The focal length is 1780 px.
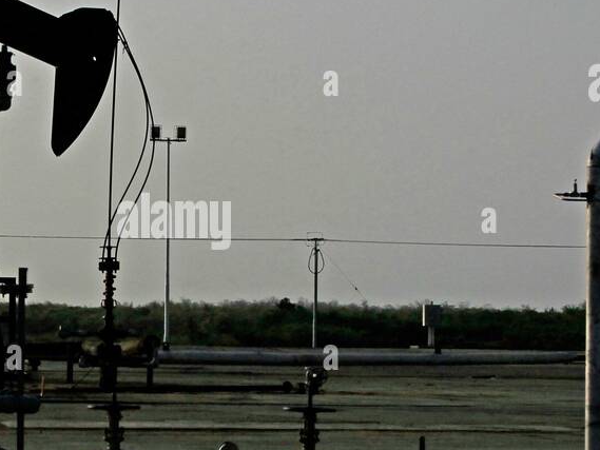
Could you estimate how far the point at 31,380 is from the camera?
106 ft

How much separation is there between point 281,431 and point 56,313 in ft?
173

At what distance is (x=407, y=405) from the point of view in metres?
29.7

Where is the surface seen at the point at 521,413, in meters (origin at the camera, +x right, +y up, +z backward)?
(3.46, -2.96, -28.11)

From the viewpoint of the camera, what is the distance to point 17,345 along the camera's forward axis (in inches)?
475

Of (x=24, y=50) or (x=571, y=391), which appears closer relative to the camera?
(x=24, y=50)

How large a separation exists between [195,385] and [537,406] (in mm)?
7522

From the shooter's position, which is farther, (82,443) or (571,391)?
(571,391)

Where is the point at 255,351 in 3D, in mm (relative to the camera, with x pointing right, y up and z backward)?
(-1376, -3939, -55302)

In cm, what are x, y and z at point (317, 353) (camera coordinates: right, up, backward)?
(54, -390, -5393)

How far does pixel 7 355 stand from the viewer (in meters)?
12.6

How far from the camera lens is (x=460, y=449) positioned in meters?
20.2

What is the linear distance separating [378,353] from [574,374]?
11743 mm

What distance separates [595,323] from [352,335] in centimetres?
5812

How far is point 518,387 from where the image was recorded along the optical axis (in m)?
37.9

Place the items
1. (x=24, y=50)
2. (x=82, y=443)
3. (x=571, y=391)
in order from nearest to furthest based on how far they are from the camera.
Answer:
(x=24, y=50) → (x=82, y=443) → (x=571, y=391)

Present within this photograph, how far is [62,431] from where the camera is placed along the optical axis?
2174 cm

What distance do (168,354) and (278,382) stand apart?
11.5 m

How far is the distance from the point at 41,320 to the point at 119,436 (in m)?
55.5

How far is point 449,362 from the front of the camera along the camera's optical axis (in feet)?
170

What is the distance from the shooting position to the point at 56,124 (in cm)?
1638

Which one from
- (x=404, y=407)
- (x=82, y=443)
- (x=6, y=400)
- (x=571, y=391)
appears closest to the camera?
(x=6, y=400)
